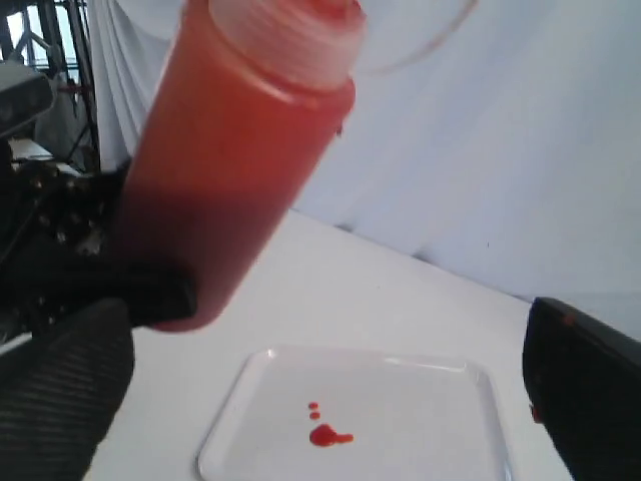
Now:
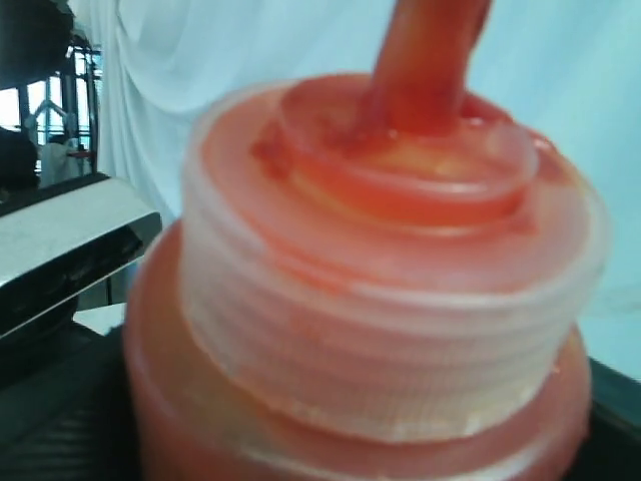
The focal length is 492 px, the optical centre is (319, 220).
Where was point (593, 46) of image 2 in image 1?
out of view
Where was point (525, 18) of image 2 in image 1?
out of view
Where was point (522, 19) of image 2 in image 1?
out of view
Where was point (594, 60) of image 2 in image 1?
out of view
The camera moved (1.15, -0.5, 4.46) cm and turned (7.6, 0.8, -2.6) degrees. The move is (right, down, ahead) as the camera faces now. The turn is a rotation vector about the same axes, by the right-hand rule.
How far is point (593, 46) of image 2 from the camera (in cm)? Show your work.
In image 1: out of view, so can't triangulate
Depth by eye ≈ 42.2 cm
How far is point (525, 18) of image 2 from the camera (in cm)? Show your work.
In image 1: out of view, so can't triangulate
Depth by eye ≈ 44.5 cm
